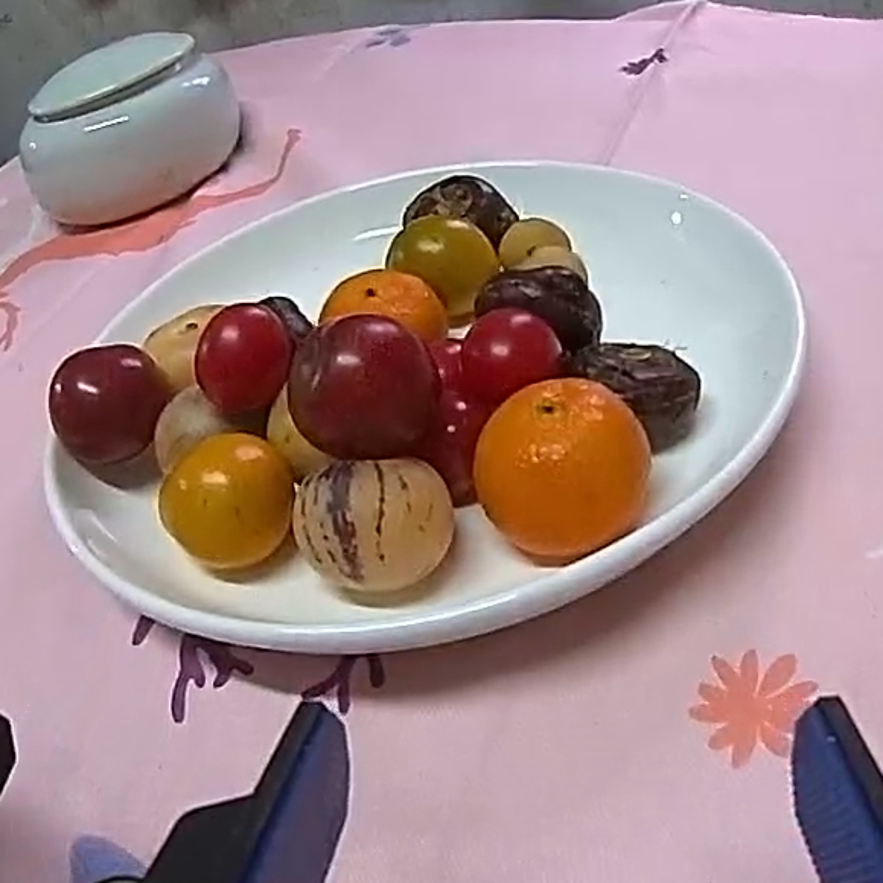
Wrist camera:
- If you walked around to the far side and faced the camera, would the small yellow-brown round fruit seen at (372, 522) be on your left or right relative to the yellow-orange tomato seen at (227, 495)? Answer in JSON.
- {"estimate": "left"}
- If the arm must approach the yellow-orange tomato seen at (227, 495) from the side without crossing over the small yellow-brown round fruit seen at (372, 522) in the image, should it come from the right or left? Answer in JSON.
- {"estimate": "left"}
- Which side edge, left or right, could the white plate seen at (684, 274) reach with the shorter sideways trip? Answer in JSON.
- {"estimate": "right"}
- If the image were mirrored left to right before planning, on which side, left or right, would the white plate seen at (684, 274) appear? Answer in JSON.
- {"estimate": "left"}
